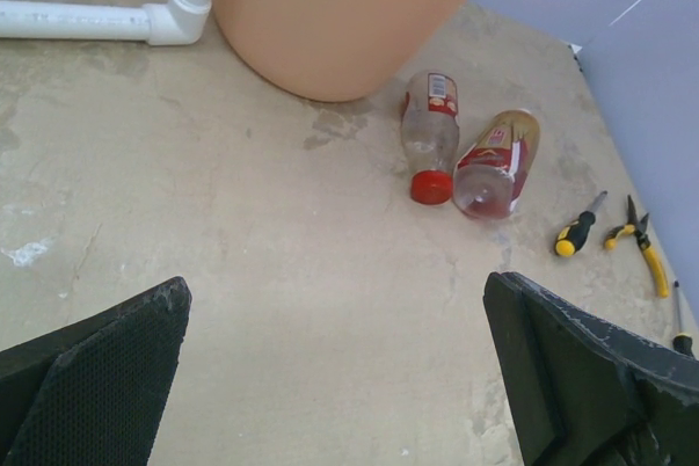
Input: Could you tell me whether the bottle at column 431, row 133 would fit into a gap 0.03m wide? (yes/no)
Output: No.
Input: What's the distance from my viewpoint to the bottle at column 431, row 133? Round it. Reply in plain English.
Output: The z-distance from the camera to the bottle at column 431, row 133 is 0.51m.
Input: the yellow-and-black screwdriver at column 572, row 238 vs the red cap, which is further away
Reply in plain English.
Output: Of the yellow-and-black screwdriver at column 572, row 238 and the red cap, the more remote from the camera is the yellow-and-black screwdriver.
